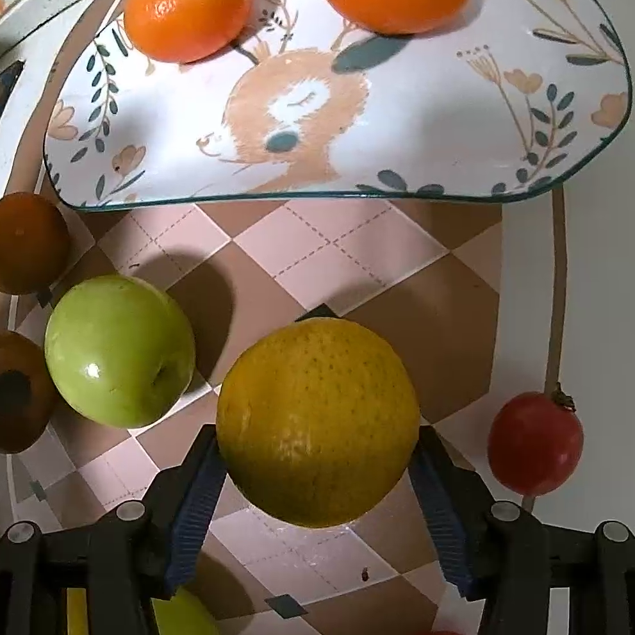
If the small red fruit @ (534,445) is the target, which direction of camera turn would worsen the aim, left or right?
Left
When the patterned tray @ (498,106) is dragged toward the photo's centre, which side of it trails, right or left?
Right
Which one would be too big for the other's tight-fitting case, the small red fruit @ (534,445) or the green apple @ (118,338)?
The green apple
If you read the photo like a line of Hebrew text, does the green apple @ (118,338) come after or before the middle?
After
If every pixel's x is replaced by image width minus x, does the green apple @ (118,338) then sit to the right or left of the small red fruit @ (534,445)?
Right
